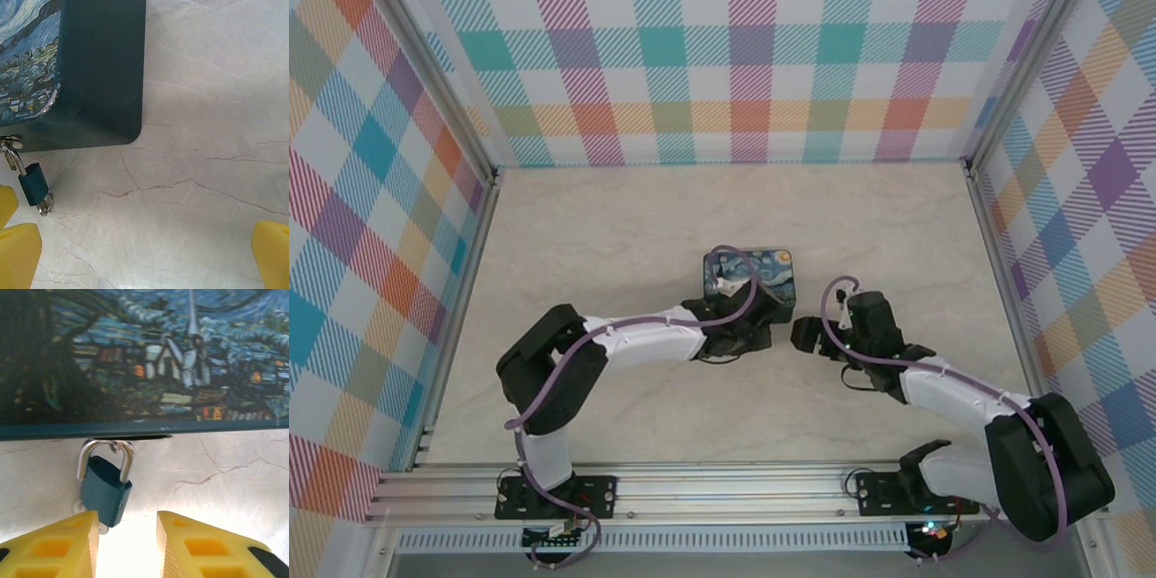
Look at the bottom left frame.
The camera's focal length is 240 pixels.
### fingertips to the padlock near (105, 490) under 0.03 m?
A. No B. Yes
B

